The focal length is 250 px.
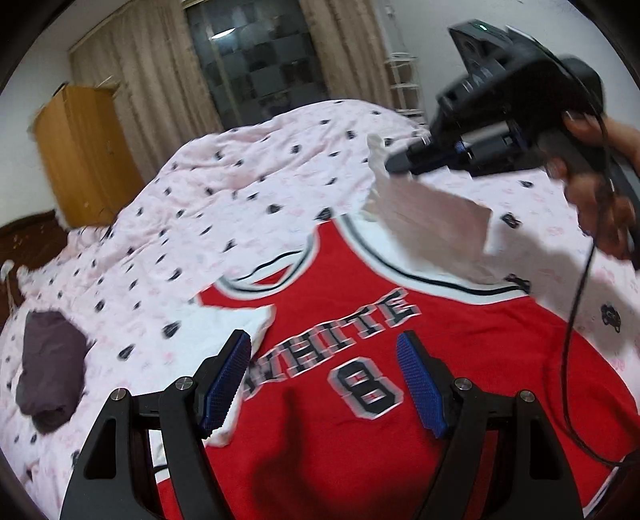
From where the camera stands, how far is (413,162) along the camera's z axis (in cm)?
15.2

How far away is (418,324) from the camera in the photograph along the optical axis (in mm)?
181

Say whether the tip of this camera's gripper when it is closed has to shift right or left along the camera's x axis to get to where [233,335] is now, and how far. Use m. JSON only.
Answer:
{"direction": "left", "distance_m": 0.041}

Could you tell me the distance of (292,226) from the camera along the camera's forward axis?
0.38 metres

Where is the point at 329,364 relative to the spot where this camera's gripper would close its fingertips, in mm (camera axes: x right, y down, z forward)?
(6, 33, 39)

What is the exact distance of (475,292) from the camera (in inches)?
7.32

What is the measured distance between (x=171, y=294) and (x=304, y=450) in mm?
322

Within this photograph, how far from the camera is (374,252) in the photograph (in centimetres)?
26.5

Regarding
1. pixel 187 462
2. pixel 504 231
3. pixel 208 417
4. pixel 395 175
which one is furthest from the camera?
pixel 504 231

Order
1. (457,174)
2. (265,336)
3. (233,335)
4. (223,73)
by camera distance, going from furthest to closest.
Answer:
(223,73) → (457,174) → (265,336) → (233,335)

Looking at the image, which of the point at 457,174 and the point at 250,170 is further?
the point at 250,170

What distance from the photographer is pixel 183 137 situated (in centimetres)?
153.7

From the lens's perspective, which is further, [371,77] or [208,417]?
[371,77]

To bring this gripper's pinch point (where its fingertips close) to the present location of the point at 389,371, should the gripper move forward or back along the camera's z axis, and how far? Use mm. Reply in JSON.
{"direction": "forward", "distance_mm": 22}

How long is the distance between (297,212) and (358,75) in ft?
6.14

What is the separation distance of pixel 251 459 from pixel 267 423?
2.9 cm

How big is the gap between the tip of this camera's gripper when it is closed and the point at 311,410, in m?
0.06

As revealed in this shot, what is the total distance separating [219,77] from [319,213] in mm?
1962

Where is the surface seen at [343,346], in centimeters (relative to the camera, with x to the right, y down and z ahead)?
(1.8, 5.8, 18.2)

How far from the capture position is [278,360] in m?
0.18

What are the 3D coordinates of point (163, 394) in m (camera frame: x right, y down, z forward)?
(-0.052, 0.041, 0.061)

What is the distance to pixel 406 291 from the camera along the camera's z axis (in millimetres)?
214

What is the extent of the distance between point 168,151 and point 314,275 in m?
2.06

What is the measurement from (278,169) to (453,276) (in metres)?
0.61

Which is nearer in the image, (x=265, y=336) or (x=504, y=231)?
(x=265, y=336)

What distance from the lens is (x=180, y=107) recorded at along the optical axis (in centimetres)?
137.9

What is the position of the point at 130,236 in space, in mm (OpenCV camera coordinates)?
(-618, -111, 617)
